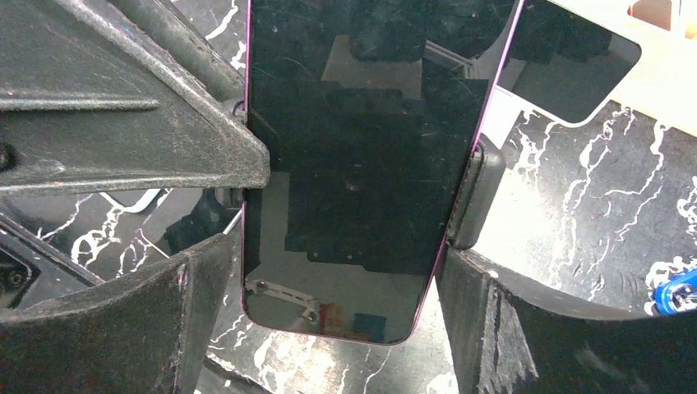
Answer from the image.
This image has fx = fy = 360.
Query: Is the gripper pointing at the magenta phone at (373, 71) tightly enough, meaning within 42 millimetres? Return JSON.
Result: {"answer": false}
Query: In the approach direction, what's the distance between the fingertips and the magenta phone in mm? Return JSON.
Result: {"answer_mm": 7}
